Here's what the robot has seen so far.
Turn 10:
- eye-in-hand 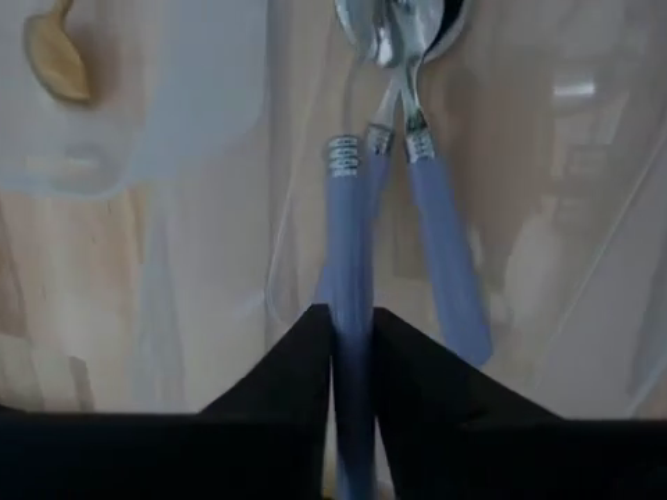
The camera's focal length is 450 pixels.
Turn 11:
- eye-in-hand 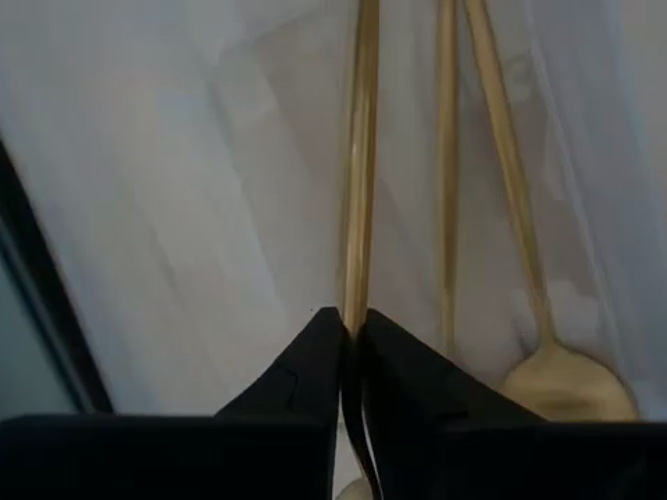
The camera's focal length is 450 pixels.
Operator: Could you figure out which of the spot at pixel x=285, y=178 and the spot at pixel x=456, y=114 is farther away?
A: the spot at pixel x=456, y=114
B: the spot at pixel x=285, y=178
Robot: B
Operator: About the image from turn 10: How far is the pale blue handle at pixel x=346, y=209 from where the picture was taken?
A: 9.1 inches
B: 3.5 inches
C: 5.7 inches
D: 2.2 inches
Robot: B
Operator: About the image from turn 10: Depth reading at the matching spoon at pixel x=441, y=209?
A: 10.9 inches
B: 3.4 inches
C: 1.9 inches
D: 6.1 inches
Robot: D
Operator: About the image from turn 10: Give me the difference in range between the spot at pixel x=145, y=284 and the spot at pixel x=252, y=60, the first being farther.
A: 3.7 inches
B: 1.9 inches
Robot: B
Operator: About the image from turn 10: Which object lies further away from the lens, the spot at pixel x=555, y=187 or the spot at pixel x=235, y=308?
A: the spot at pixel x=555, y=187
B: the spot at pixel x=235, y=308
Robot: B
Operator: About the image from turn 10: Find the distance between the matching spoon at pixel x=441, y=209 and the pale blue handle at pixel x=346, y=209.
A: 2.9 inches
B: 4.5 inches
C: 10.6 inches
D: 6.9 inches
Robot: A
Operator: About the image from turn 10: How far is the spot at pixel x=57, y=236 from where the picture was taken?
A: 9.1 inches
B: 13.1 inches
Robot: A
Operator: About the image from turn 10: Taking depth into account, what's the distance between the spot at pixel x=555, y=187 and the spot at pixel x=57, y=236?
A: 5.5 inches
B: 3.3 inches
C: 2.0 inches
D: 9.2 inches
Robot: D
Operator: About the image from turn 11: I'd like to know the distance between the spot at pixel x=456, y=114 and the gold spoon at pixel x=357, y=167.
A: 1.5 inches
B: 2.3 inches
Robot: A
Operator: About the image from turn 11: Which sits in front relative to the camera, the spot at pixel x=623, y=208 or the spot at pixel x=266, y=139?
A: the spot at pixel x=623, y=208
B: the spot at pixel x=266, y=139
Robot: A
